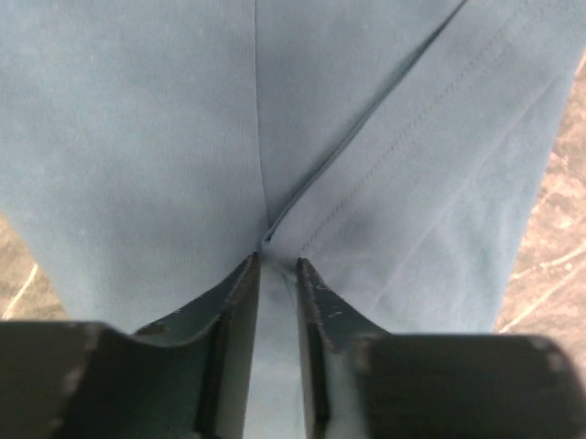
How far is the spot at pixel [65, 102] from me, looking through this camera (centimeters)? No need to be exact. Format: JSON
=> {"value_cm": 11}
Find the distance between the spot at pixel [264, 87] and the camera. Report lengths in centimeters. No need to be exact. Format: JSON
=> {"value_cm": 13}
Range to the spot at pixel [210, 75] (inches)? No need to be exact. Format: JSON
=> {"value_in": 5}
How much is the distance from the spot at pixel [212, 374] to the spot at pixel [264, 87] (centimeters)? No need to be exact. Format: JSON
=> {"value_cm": 10}
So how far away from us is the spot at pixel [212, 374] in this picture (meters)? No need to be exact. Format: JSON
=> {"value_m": 0.06}
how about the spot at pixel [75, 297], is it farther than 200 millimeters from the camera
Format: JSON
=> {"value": false}
